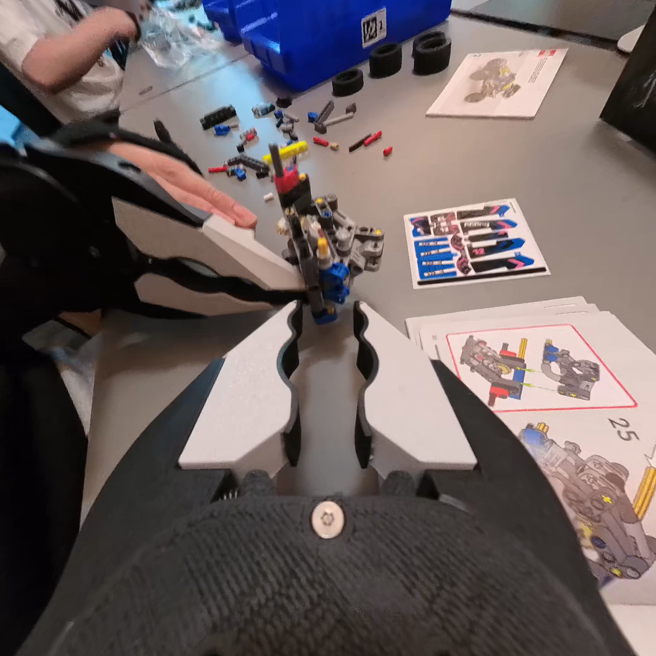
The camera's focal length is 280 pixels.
Looking at this photo, what's the depth of the spot at (x=158, y=165)? I need it in centimeters. 15.3 centimetres
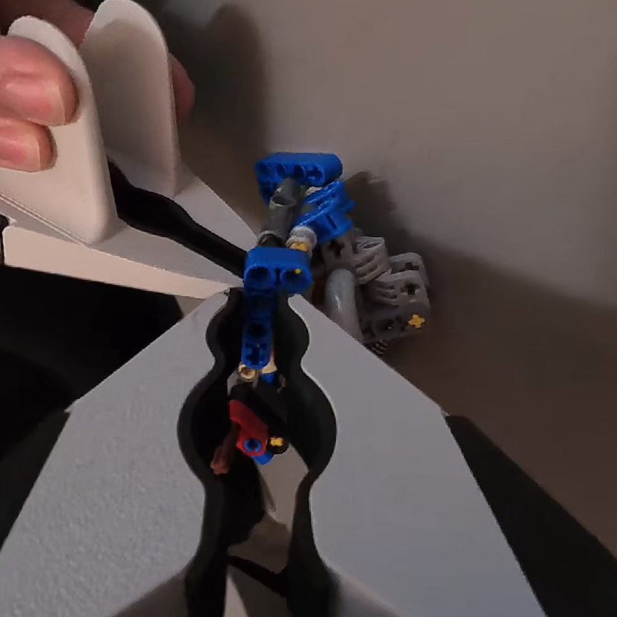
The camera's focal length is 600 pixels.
Looking at this photo, what's the depth of the spot at (x=469, y=125)? I need it in centimeters. 15.4 centimetres
